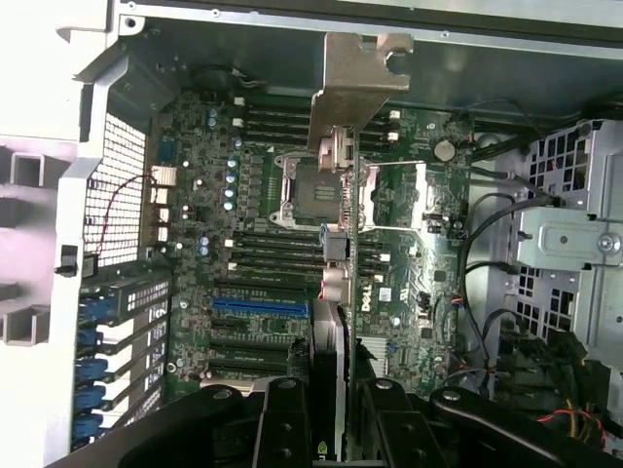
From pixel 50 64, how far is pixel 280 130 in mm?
252

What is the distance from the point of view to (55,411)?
230 millimetres

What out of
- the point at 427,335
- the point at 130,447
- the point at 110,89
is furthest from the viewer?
the point at 427,335

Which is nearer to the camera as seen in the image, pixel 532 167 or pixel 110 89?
pixel 110 89

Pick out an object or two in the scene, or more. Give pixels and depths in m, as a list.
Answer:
- motherboard (243, 206): 0.376 m

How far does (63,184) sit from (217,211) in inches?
6.33

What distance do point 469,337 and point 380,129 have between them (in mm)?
228

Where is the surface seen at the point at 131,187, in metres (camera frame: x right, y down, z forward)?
(-0.149, -0.042, 0.318)

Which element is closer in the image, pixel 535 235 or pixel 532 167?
pixel 535 235

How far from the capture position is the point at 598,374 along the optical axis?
0.294 m

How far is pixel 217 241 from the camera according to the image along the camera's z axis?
376 millimetres

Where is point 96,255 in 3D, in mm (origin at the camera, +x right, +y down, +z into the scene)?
(-141, 11, 251)

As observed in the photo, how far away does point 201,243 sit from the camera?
1.219 feet

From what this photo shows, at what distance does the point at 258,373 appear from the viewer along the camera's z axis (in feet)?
1.249

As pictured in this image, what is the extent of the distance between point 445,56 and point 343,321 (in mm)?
204

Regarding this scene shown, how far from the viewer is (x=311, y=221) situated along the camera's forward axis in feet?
1.234

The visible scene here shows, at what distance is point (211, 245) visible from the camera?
37.7 cm

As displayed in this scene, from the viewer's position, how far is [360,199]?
1.232 feet
